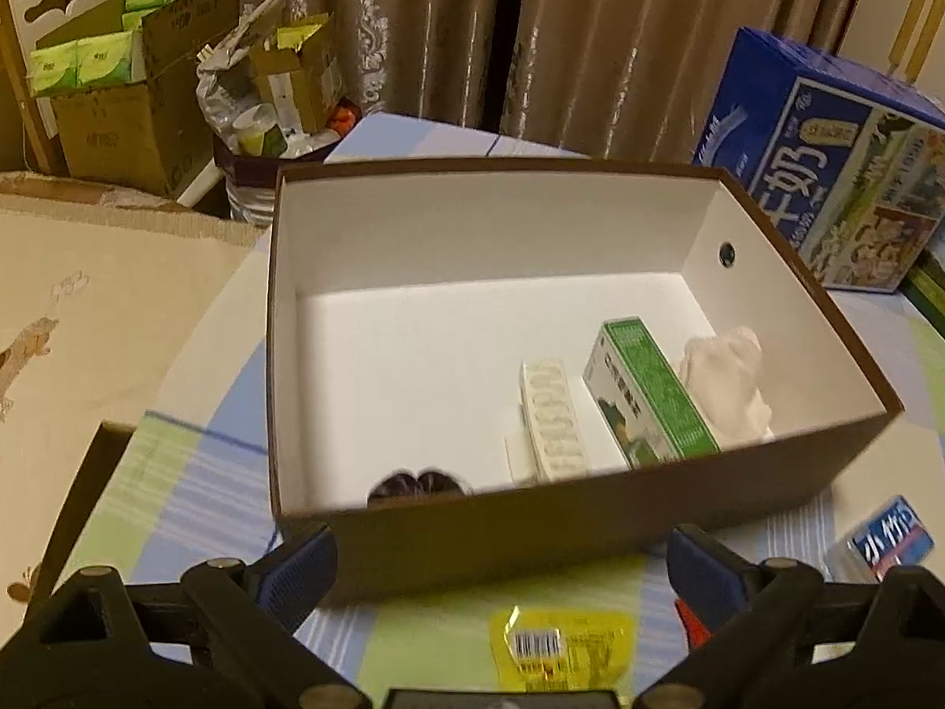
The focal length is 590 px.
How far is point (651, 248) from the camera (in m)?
0.487
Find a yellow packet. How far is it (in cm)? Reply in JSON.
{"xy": [561, 649], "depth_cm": 29.3}
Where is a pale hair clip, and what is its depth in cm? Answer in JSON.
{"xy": [553, 421], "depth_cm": 34.6}
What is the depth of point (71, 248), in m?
0.836
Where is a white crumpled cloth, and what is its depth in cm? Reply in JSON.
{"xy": [726, 381], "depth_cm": 38.6}
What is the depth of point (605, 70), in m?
1.354
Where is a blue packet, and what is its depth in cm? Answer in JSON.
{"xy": [888, 538], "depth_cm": 33.7}
